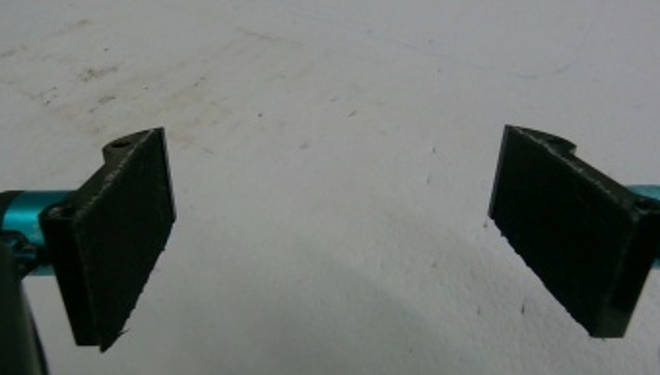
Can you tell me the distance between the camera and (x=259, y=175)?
0.174 meters

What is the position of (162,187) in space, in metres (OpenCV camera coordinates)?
(-0.040, 0.000, 0.098)

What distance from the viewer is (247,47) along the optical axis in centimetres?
24.9

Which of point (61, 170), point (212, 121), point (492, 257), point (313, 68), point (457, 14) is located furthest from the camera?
point (457, 14)

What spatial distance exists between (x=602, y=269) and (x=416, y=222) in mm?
82

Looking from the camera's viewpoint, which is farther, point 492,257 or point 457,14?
point 457,14

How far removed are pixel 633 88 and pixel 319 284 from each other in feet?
0.646

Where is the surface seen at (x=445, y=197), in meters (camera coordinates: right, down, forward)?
(0.045, 0.004, 0.169)

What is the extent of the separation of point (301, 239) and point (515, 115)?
0.124 meters

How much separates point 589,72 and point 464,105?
79 mm

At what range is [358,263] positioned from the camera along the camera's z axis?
0.480 ft

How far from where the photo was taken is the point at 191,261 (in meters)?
0.145

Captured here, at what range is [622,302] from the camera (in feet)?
0.258

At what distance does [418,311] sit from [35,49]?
270 mm

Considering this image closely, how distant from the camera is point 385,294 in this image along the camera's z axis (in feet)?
0.455

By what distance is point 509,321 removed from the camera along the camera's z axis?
13.4 cm

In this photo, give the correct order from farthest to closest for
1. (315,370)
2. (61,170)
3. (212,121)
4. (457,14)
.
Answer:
(457,14) > (212,121) > (61,170) > (315,370)

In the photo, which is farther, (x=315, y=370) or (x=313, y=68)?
(x=313, y=68)

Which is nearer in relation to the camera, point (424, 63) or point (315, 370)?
point (315, 370)

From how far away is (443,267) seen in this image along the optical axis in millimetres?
147

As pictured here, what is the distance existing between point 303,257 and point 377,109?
0.092 meters

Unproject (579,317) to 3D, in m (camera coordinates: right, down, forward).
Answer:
(0.048, 0.025, 0.085)

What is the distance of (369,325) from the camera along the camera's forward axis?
0.131 meters
